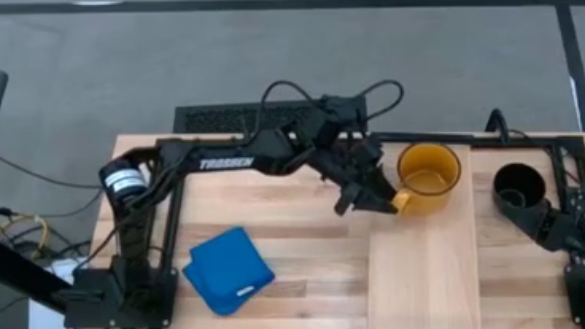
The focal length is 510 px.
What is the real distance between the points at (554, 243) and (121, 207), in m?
0.651
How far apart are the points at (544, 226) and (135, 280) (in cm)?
71.5
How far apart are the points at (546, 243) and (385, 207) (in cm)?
27.6
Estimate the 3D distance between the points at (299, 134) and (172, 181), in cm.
22.9
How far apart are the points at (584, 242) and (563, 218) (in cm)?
9.4
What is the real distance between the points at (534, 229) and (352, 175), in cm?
32.6
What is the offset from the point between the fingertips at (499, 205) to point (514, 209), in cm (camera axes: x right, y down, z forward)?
2.0, 0.6, -1.7
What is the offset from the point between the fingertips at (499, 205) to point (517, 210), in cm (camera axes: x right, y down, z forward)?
2.5, 0.9, -1.9
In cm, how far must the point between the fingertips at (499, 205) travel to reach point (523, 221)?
5.0
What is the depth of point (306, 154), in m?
0.845
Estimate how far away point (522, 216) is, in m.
0.878
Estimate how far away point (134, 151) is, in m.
0.737
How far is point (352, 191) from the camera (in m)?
0.832
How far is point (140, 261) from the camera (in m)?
0.876
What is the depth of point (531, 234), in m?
0.858
